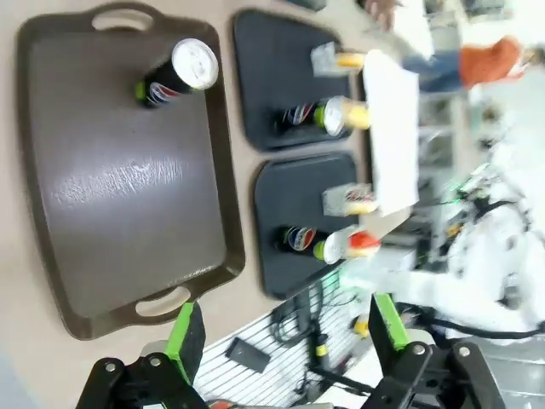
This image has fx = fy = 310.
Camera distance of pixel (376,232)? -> Looks like 86.5 centimetres.
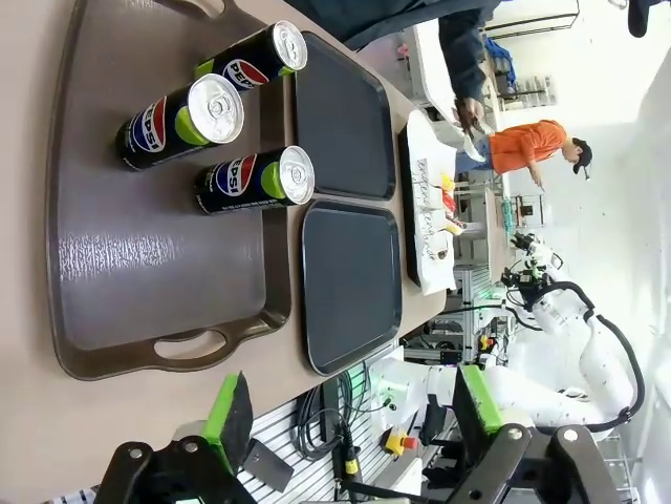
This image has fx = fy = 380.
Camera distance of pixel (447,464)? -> Looks like 304.1 centimetres.
